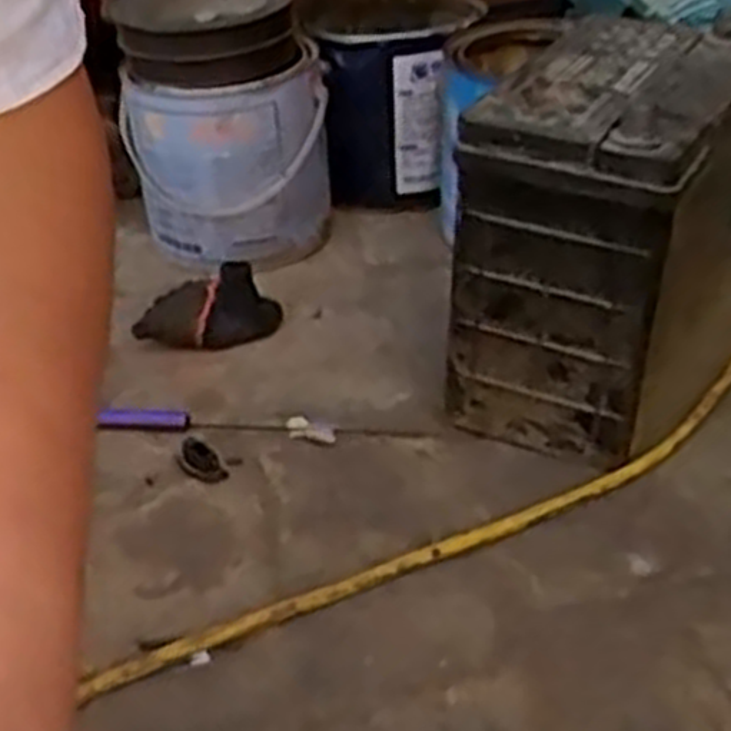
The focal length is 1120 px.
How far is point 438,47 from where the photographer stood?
91.3 centimetres

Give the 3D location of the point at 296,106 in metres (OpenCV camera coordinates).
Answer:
(-0.055, -0.207, 0.900)

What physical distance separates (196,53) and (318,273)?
20.0 cm

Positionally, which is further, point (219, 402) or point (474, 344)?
point (219, 402)

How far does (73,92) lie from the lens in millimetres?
309

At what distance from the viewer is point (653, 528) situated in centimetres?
63.3

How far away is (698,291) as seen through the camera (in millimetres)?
890

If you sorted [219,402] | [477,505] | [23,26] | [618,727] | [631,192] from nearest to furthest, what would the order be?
[23,26], [618,727], [631,192], [477,505], [219,402]

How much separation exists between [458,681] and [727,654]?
132 mm

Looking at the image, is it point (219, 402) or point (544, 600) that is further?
point (219, 402)

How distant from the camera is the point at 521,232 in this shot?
629mm

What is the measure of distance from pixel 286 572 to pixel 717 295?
440 mm

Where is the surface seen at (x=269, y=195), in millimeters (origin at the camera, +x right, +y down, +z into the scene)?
(-77, -137, 905)

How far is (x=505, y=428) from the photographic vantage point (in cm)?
70.9

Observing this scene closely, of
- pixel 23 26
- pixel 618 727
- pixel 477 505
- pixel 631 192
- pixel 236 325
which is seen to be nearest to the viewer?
pixel 23 26

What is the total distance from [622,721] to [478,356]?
0.790 ft

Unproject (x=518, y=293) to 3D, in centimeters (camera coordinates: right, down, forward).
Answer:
(8.9, -4.1, 65.3)

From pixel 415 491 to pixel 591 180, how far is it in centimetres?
21.2

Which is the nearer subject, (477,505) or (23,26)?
(23,26)

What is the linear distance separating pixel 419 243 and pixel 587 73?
305mm

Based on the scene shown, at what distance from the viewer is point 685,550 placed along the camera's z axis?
2.011 ft

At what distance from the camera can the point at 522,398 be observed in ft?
2.265

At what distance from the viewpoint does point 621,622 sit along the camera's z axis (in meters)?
0.577
